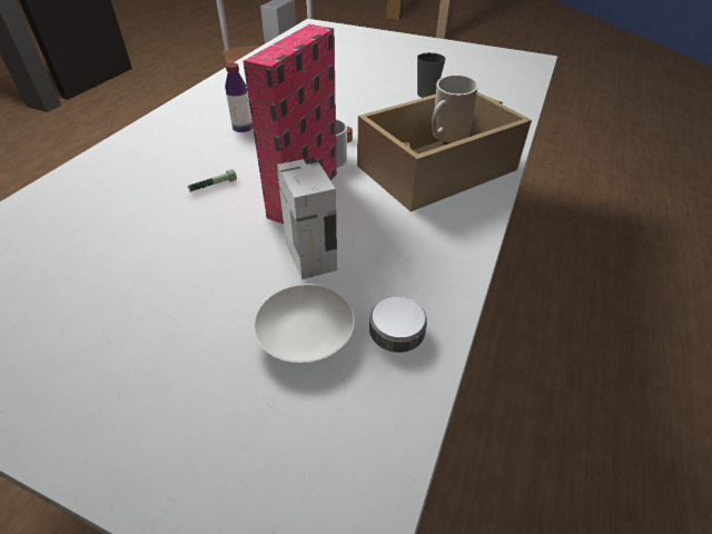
The range from the camera to the can at (397,324) is 66.8 centimeters.
The real-world distance between the can at (397,324) and the bowl at (304,323) is approximately 14.5 centimeters.
When the bowl at (304,323) and the bottle at (237,99) are compared by camera distance, the farther is the bottle.
Along the camera's viewing axis, the spot at pixel (562,482) is 115.7 centimeters out.
